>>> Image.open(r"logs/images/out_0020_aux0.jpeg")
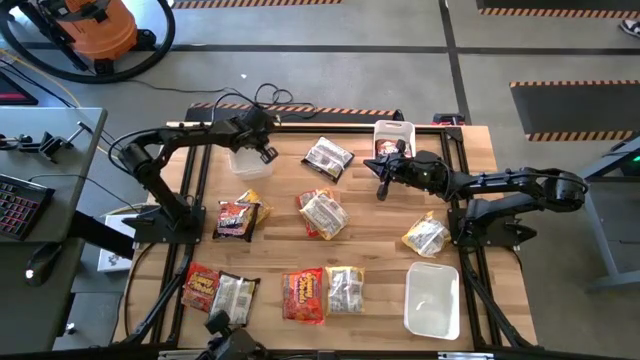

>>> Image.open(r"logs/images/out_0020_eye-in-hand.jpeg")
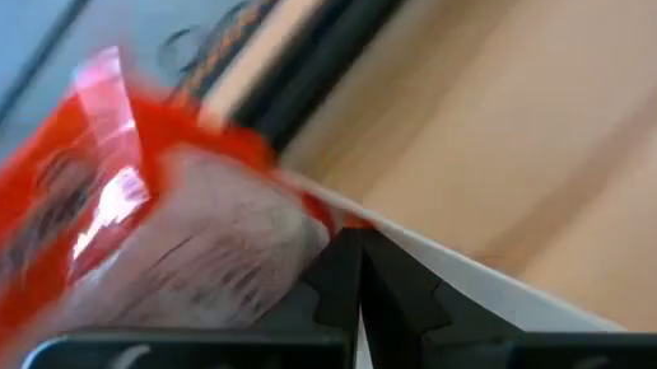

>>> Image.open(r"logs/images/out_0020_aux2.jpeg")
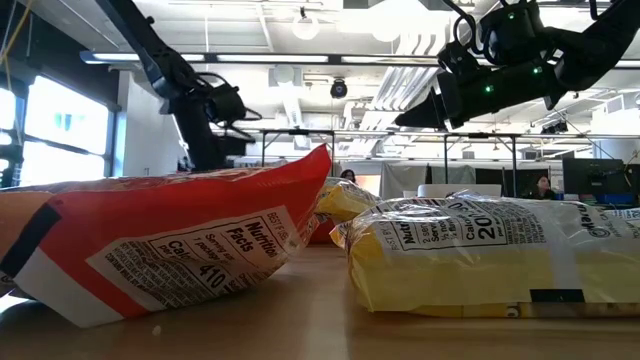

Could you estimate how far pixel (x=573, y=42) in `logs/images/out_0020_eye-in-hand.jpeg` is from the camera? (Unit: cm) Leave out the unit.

13.9

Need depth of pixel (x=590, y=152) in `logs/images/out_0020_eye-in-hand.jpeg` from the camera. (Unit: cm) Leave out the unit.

13.4

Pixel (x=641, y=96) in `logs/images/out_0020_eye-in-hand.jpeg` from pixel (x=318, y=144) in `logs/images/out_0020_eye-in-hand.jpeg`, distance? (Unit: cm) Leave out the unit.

10.9

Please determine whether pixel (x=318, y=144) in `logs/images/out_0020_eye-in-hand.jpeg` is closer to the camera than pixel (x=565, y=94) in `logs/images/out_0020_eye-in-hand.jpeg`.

No.

